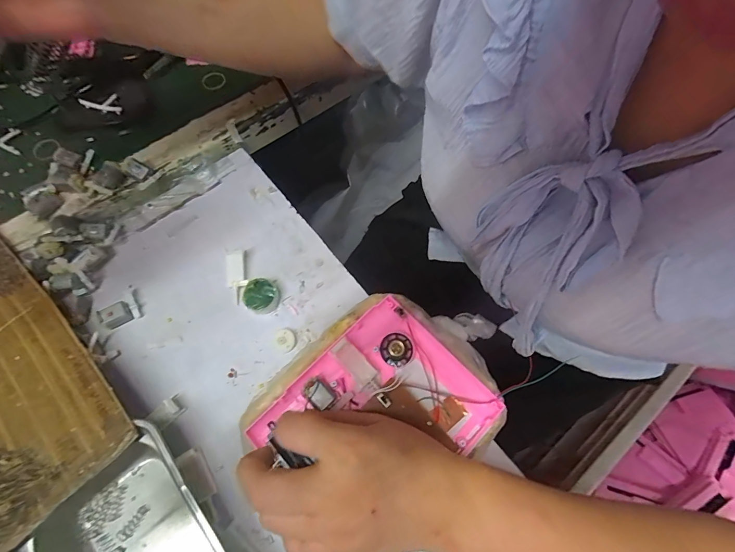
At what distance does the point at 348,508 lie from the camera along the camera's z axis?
7.72 inches

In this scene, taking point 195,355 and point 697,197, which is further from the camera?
point 195,355

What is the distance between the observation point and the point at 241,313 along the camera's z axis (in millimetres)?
355

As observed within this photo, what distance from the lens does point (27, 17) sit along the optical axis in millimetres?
224

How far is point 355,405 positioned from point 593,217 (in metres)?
0.22

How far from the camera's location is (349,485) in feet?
0.65

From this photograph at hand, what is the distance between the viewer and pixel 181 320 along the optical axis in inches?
13.74

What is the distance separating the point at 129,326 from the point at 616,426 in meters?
0.72

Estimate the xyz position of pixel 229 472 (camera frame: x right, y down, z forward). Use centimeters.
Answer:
(-11.9, 16.9, 30.3)

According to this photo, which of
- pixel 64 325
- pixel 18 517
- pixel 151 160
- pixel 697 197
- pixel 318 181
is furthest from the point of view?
pixel 318 181

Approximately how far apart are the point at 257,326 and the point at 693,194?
0.33 m

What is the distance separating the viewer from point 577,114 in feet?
0.60

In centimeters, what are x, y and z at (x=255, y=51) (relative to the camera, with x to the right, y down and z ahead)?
(-10.1, -20.4, 32.0)

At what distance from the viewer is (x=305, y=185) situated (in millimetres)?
947

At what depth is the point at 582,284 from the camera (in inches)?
9.37

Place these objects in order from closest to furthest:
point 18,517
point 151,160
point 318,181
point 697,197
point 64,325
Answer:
point 697,197 → point 18,517 → point 64,325 → point 151,160 → point 318,181

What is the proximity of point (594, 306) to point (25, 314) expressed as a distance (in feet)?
1.56

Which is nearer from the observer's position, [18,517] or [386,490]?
[386,490]

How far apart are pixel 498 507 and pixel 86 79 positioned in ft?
2.10

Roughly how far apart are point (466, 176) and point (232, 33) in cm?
22.8

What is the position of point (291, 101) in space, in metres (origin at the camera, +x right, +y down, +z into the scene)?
(-0.097, -0.222, 0.449)

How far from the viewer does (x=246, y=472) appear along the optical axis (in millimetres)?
202

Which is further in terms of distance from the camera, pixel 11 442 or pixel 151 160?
pixel 151 160
